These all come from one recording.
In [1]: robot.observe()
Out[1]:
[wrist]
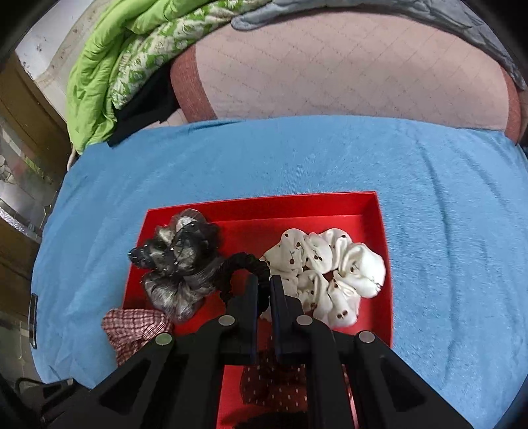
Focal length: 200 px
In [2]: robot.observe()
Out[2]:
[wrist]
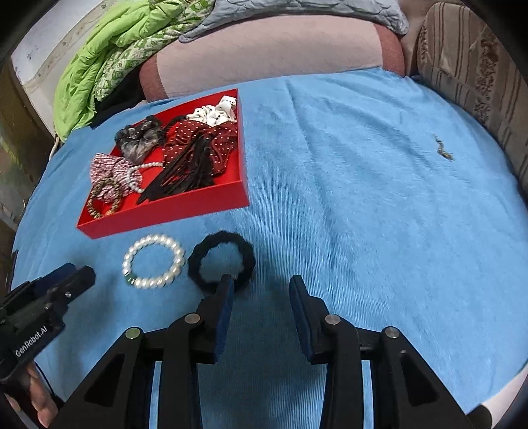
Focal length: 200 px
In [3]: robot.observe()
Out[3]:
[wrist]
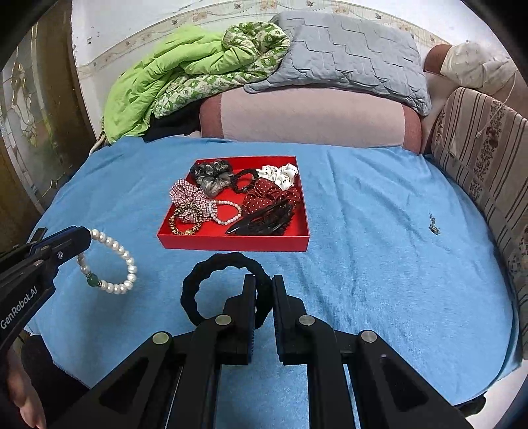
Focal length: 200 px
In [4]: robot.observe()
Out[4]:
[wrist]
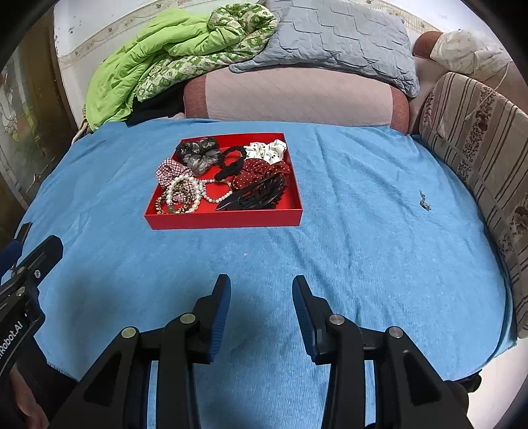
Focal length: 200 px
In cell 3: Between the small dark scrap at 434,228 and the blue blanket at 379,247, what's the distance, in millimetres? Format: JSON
{"result_mm": 166}
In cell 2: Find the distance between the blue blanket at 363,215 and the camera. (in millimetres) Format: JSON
{"result_mm": 168}
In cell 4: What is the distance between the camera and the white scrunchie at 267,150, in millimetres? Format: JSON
{"result_mm": 382}
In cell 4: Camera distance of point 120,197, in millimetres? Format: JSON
{"result_mm": 344}
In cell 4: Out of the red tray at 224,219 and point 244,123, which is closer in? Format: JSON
{"result": "red tray at 224,219"}
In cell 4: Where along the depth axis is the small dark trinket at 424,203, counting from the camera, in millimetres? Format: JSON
{"result_mm": 323}
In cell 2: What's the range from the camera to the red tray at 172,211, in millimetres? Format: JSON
{"result_mm": 190}
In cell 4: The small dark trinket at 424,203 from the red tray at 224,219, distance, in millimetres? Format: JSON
{"result_mm": 400}
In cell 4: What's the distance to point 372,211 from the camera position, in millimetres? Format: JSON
{"result_mm": 312}
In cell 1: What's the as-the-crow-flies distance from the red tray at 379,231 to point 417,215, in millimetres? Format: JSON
{"result_mm": 71}
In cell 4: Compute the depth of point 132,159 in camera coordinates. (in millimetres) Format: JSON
{"result_mm": 434}
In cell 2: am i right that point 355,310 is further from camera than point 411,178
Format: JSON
{"result": false}
